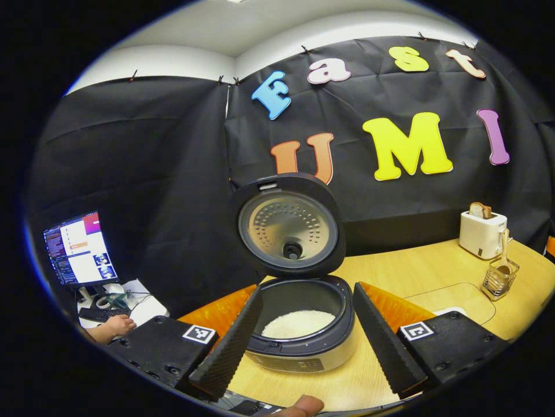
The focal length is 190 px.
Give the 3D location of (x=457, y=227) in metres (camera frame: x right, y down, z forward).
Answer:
(0.742, 0.090, 0.487)

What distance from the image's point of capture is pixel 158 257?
74.7cm

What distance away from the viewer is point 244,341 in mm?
84

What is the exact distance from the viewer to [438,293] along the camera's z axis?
0.29 meters

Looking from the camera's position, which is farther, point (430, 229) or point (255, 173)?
point (255, 173)

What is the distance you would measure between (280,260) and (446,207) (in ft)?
2.22

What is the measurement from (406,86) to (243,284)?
1446 mm

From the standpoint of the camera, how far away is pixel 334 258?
34.2cm

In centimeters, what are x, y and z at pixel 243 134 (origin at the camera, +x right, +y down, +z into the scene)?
(-20.4, -46.4, 94.3)

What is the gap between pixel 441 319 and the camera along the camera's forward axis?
45 millimetres

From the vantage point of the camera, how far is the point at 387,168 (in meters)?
0.60

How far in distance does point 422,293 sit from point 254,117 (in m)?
1.15

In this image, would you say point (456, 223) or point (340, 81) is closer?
point (456, 223)

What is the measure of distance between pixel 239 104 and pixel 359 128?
2.470 ft

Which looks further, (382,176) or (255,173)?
(255,173)

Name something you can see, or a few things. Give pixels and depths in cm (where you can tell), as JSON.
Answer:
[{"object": "counter", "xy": [403, 272], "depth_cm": 46.4}, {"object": "rice cooker", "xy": [300, 324]}]

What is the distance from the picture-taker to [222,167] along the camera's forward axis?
1.00m

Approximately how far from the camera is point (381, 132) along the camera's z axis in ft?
1.91
